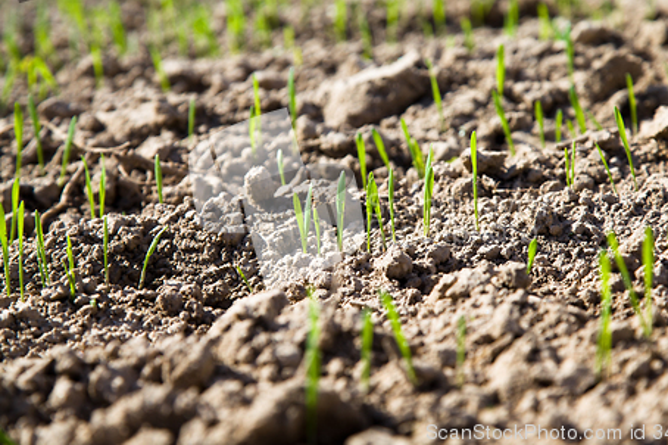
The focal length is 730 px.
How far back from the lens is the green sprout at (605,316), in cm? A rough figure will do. 26 cm
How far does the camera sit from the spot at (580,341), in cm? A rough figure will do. 27 cm
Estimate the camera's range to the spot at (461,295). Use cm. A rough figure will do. 30 cm
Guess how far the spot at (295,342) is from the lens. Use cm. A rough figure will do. 26 cm
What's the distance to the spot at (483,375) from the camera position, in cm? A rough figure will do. 26 cm
